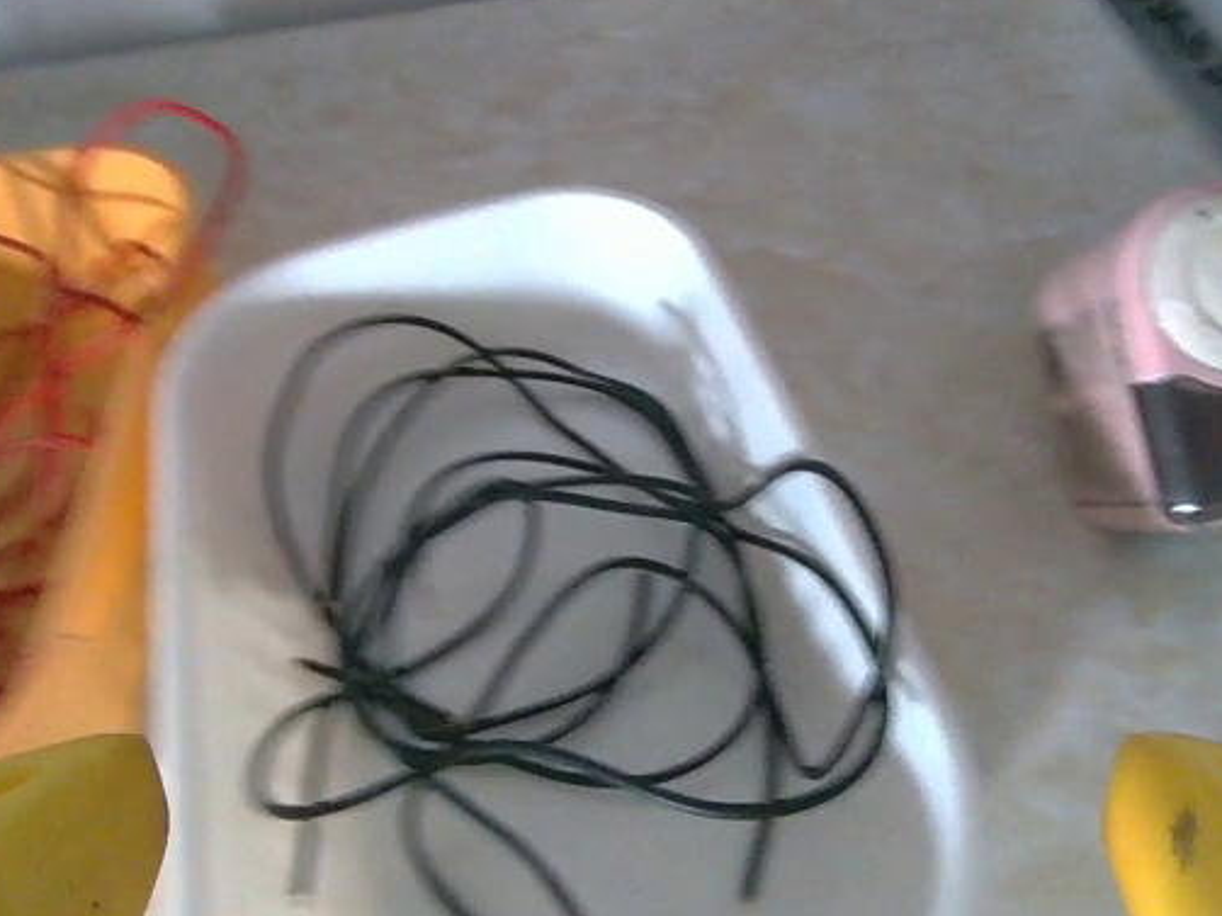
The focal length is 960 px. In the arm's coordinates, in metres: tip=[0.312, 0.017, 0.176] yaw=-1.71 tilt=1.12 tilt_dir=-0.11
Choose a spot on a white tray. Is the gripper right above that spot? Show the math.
White tray: pixel (487, 217)
Spot straight below the gripper: below the picture
Gap right in the picture: about -0.050 m
Gap up in the picture: about 0.207 m
Picture right, in the arm's axes = (cos(yaw), sin(yaw)) = (cos(-1.71), sin(-1.71)) = (-0.139, -0.990)
Picture up, in the arm's axes = (-sin(yaw), cos(yaw)) = (0.990, -0.139)
Move = gap right * picture right + gap up * picture up = -0.050 * (-0.139, -0.990) + 0.207 * (0.990, -0.139) = (0.212, 0.021) m
Target = tip + move = (0.312, 0.017) + (0.212, 0.021) = (0.524, 0.038) m
Length of the move = sqrt(0.212^2 + 0.021^2) = 0.213 m
Lined up (within 0.02 m)? 0.213 >= 0.02, so no
